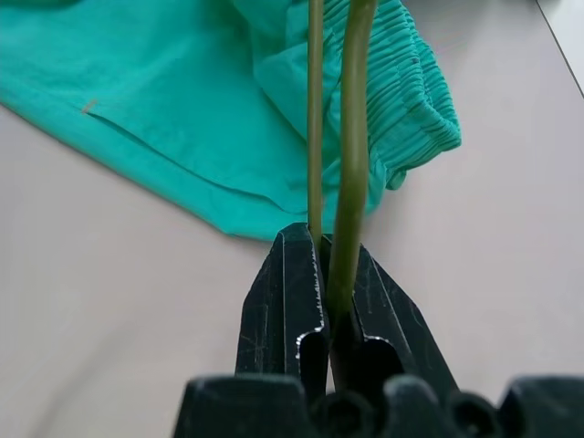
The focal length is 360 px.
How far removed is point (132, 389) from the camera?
0.474ft

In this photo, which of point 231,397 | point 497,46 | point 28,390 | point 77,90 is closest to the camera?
point 231,397

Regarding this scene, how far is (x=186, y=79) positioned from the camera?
19.4cm

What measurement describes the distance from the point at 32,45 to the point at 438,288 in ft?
0.783

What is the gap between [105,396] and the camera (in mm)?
142

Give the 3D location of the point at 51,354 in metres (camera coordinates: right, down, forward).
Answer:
(-0.095, 0.055, 0.144)

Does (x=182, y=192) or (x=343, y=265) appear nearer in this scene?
(x=343, y=265)

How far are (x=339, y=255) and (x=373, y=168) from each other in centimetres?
7.4

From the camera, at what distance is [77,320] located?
5.90 inches

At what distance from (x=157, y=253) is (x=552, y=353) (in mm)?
195

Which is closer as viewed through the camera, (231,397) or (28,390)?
(231,397)

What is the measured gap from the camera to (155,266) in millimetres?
162

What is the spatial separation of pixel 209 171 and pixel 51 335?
98mm

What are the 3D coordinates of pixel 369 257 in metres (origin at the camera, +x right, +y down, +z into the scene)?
(0.017, 0.008, 0.074)

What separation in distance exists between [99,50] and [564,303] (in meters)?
0.277

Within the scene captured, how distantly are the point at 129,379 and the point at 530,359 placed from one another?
182 millimetres

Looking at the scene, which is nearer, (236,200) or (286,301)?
(286,301)

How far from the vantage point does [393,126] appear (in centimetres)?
12.4

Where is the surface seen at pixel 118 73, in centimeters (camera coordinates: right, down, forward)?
(-8.8, -7.6, 18.7)

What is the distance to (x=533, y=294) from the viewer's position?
183 millimetres

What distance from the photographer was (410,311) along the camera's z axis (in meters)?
0.065

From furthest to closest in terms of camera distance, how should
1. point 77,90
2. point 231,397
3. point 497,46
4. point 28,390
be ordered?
point 497,46 > point 77,90 > point 28,390 > point 231,397

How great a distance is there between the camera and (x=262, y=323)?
6.2 centimetres
